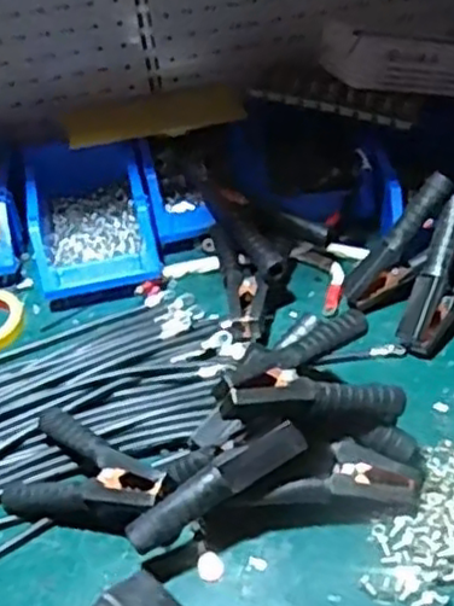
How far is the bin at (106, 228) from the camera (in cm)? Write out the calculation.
Endpoints: (63, 144), (94, 297)
Real size ≈ 15.8 cm
Size in pixels = √((94 − 63)² + (297 − 144)²) = 156 px
Focal length ≈ 800 px
Distance from the camera = focal length × real size / size in pixels = 800 × 15.8 / 156 = 81.0 cm
